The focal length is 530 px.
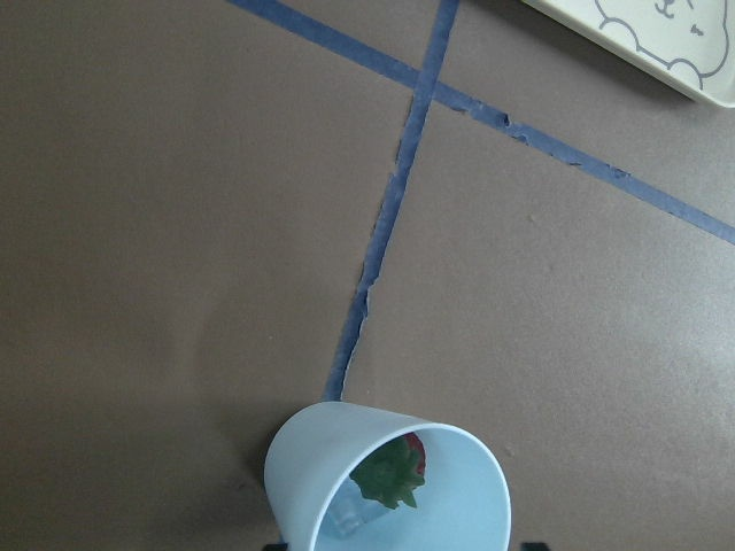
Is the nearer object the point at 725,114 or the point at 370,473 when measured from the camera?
the point at 370,473

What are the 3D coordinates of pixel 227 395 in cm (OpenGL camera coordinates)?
(-6.0, -5.0, -23.1)

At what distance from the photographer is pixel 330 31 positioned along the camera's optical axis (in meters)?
0.24

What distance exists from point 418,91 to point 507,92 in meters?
0.05

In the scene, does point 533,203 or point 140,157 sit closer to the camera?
point 140,157

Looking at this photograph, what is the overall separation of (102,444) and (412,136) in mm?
191

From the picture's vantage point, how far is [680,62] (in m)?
0.32

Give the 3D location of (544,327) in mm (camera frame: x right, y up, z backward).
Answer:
(96, -27, -290)

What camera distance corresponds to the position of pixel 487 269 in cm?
27.5

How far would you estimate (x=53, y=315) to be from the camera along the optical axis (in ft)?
0.68

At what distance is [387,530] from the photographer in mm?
224

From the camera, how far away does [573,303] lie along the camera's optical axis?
0.972 ft

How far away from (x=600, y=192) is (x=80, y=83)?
0.26 meters

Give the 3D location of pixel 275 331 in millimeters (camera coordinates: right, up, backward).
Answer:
(-41, -23, -237)

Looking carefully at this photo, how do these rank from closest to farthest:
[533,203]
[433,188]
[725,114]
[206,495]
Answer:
[206,495] < [433,188] < [533,203] < [725,114]

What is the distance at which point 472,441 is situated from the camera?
186mm

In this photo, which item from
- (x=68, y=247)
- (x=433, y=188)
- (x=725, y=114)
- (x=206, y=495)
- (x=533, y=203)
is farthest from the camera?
(x=725, y=114)

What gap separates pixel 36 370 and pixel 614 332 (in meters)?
0.29

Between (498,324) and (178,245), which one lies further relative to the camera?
(498,324)

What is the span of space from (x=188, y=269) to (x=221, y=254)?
14 millimetres

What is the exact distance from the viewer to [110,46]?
0.684 ft

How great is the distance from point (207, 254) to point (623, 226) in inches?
9.06

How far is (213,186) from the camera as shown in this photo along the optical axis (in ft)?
0.74
